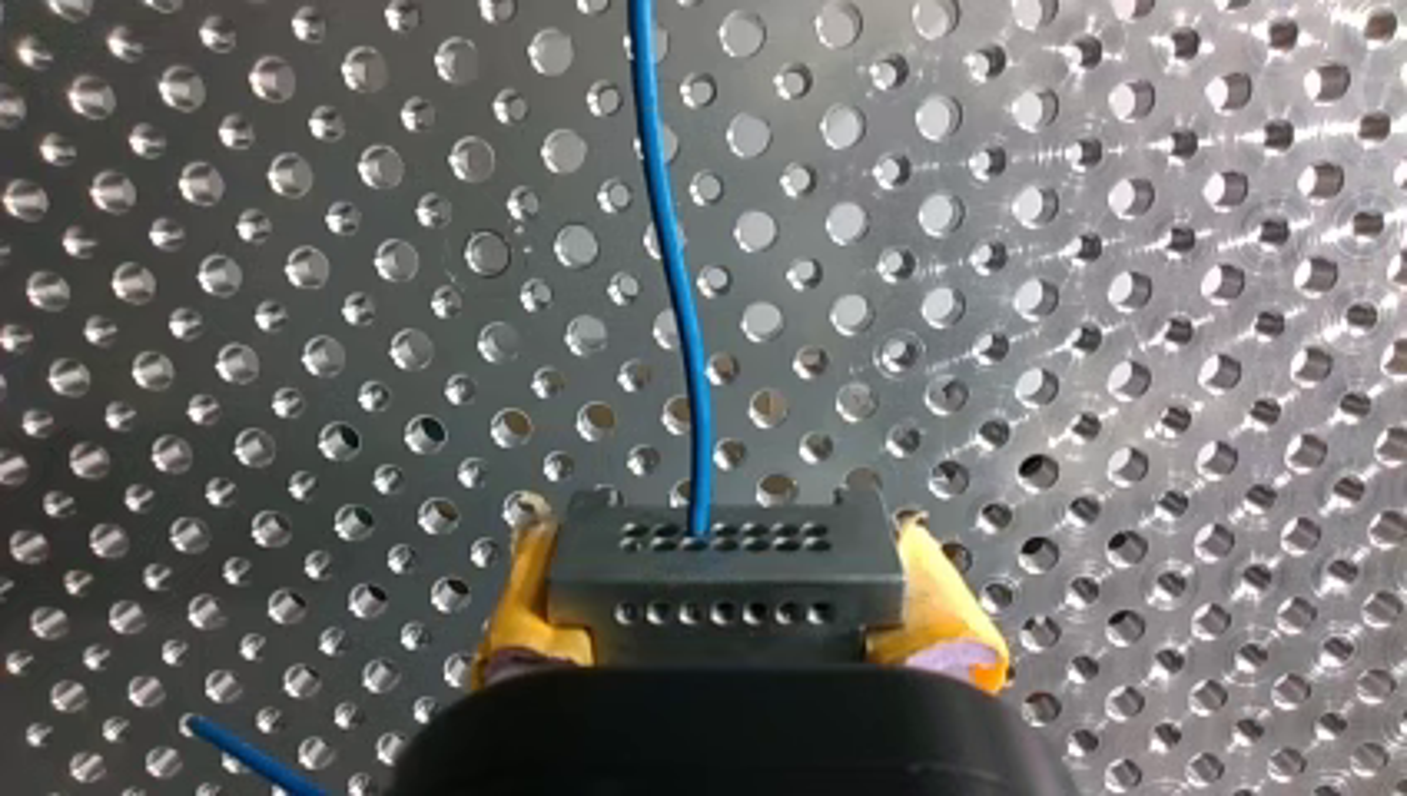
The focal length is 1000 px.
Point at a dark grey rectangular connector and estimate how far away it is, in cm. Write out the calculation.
Position in the image: (764, 595)
Opposite edges: (548, 581), (900, 577)
Size in the image = √((900 - 548)² + (581 - 577)²) = 352 px
Real size ≈ 3.9 cm
Depth = focal length × real size / size in the image = 1000 × 3.9 / 352 = 11.1 cm
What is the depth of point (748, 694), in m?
0.077
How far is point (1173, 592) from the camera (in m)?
0.239
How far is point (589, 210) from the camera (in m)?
0.219
